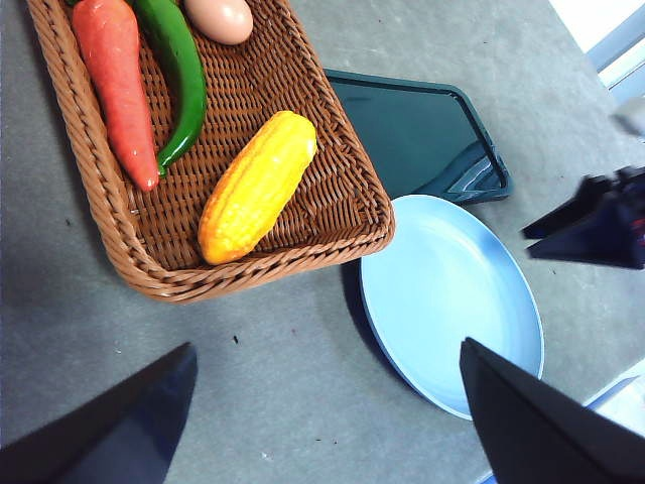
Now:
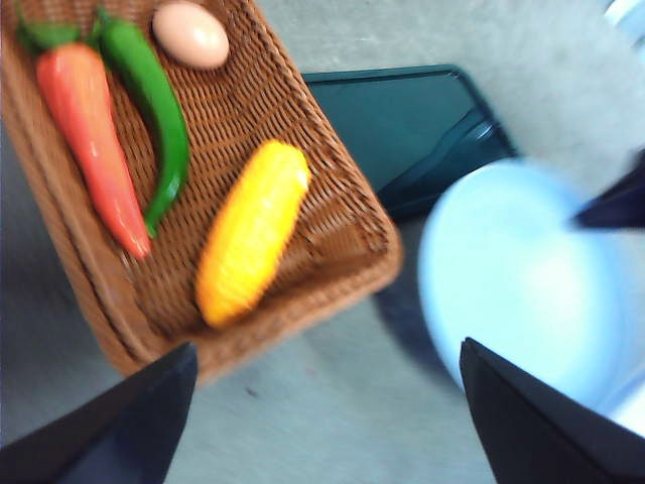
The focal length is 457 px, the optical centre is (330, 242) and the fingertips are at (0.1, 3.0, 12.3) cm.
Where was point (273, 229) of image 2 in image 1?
[279, 183]
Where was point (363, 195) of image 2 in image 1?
[365, 170]
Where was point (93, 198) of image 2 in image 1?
[111, 132]
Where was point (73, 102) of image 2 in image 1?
[105, 40]
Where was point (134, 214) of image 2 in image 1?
[148, 152]
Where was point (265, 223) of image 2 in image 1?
[273, 176]
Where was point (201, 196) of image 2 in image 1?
[210, 152]
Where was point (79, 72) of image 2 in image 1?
[113, 14]
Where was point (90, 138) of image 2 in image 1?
[116, 76]
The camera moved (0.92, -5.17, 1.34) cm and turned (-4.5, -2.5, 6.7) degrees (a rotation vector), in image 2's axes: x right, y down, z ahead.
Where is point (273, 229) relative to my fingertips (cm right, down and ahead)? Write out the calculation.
Match in image 1: (279, 183)
Lens distortion: small
With the camera's turn undone = (279, 183) rotated by (4.5, 2.5, -6.7) degrees = (290, 152)
Shift in y = 152 − 229 = -77 px
Pixels from centre = 152 − 242 = -90 px
Depth = (focal length × move down − pixels from centre × move ahead) ÷ shift = (457 × (-5.17) − (-90) × 1.34) ÷ (-77) = (-2362.69 − (-120.6)) ÷ (-77) = -2242.09 ÷ (-77) = 29.1 cm
Right of the camera = (x − centre x) × depth ÷ focal length = (273 − 330) × 29.1 ÷ 457 = -3.6 cm
Down from the camera = (y − centre y) × depth ÷ focal length = (229 − 242) × 29.1 ÷ 457 = -0.8 cm
From the fingertips = (right, down, depth) − fingertips = (-3.6, -0.8, 29.1) − (0.1, 3.0, 12.3) = (-3.7, -3.8, 16.8) cm
Is that point where the fingertips would close? no
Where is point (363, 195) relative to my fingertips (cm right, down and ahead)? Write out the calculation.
Match in image 1: (365, 170)
Lens distortion: small
With the camera's turn undone = (365, 170) rotated by (4.5, 2.5, -6.7) degrees = (375, 128)
Shift in y = 128 − 195 = -67 px
Pixels from centre = 128 − 242 = -114 px
Depth = (focal length × move down − pixels from centre × move ahead) ÷ shift = (457 × (-5.17) − (-114) × 1.34) ÷ (-67) = (-2362.69 − (-152.76)) ÷ (-67) = -2209.93 ÷ (-67) = 33.0 cm
Right of the camera = (x − centre x) × depth ÷ focal length = (363 − 330) × 33.0 ÷ 457 = 2.4 cm
Down from the camera = (y − centre y) × depth ÷ focal length = (195 − 242) × 33.0 ÷ 457 = -3.4 cm
From the fingertips = (right, down, depth) − fingertips = (2.4, -3.4, 33.0) − (0.1, 3.0, 12.3) = (2.3, -6.4, 20.7) cm
Is that point where the fingertips would close? no
